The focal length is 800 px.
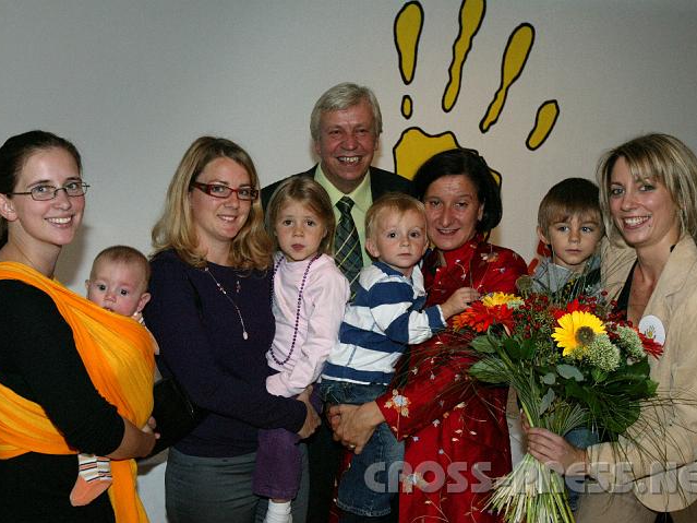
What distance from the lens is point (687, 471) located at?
2391 millimetres

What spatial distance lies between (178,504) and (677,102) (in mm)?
4158

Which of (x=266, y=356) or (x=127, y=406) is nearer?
(x=127, y=406)

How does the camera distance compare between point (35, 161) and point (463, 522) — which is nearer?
point (35, 161)

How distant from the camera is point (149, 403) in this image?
2.39 m

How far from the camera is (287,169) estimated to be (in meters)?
4.41

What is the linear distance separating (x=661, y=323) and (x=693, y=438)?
33cm

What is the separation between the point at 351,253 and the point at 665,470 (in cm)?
137

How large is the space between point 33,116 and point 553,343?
291 centimetres

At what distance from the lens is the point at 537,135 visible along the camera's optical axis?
16.2ft

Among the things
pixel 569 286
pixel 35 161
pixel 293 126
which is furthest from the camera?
pixel 293 126

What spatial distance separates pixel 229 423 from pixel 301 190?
82 cm

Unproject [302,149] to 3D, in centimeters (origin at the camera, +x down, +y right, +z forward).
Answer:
(-62, -25, 442)

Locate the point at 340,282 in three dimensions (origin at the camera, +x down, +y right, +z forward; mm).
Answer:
(70, -26, 2721)

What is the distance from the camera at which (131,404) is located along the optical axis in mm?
2294

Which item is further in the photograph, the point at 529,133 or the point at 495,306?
the point at 529,133

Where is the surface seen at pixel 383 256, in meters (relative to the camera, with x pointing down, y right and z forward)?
(-0.02, 0.12, 2.79)

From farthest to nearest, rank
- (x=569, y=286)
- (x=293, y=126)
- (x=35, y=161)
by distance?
(x=293, y=126) → (x=569, y=286) → (x=35, y=161)

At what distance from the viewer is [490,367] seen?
2.24 m

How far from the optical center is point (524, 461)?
2259 millimetres

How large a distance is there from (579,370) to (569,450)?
272 millimetres

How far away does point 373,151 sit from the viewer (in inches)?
132

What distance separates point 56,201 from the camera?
2.13 m
